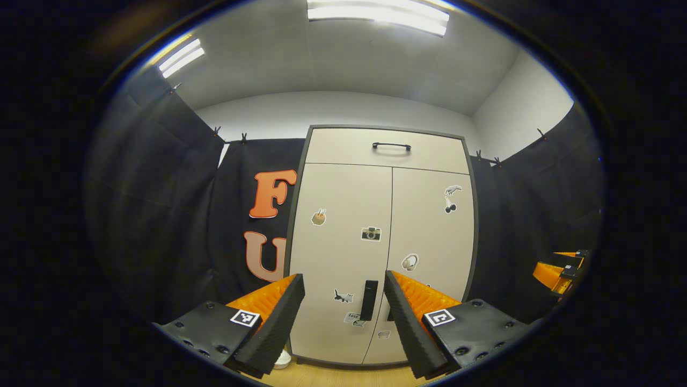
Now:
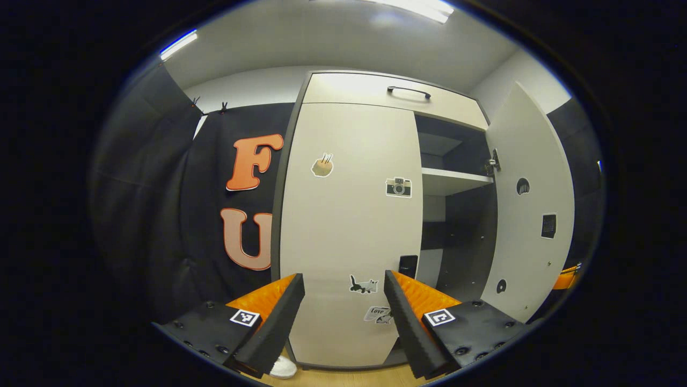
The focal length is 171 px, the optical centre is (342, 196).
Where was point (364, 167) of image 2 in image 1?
[347, 218]
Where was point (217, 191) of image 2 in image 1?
[241, 216]
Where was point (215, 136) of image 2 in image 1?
[238, 165]
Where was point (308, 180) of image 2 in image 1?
[309, 226]
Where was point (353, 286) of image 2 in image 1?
[336, 296]
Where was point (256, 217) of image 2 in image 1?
[274, 240]
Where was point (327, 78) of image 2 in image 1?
[324, 135]
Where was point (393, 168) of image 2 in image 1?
[370, 218]
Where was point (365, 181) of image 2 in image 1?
[347, 229]
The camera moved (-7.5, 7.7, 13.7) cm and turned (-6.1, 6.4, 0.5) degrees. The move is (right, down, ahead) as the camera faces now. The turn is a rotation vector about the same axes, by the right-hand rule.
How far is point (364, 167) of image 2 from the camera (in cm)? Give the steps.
Same point in image 1: (347, 218)
Lens distortion: small
With the camera's turn undone = (347, 218) rotated by (6.1, -6.4, -0.5) degrees = (328, 200)
Disparity in x = 328 − 364 = -36 px
Pixels from centre = 328 − 342 = -14 px
Depth = (focal length × move right − pixels from centre × move ahead) ÷ disparity = (171 × (-7.5) − (-14) × 13.7) ÷ (-36) = (-1282.5 − (-191.8)) ÷ (-36) = -1090.7 ÷ (-36) = 30.3 cm
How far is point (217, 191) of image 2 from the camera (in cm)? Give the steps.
Same point in image 1: (241, 216)
Lens distortion: too large to triangulate
Depth by eye ≈ 69.4 cm
